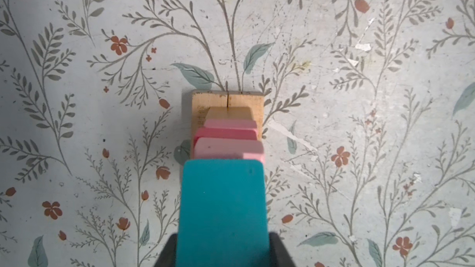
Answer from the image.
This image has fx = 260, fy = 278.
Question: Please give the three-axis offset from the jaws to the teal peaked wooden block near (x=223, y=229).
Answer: 1 mm right, 14 mm up, 3 mm back

